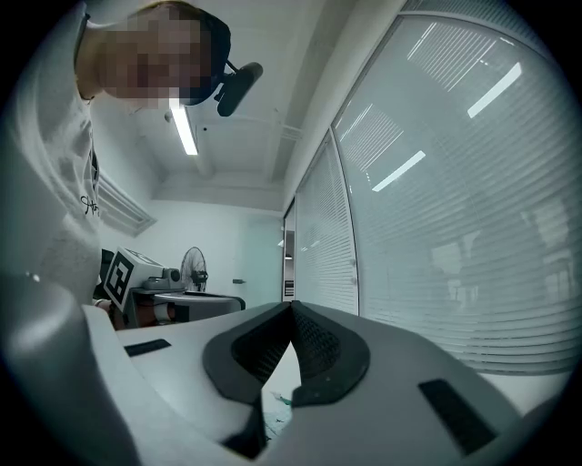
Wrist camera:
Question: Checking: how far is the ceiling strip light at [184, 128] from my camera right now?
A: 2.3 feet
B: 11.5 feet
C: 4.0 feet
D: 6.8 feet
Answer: C

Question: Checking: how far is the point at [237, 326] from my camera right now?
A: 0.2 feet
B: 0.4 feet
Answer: A

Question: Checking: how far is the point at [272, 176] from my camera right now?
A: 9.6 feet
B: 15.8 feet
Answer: A

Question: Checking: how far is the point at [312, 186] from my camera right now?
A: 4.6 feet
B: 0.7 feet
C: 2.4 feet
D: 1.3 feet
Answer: A

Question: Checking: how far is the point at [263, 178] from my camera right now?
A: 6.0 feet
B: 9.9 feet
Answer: B

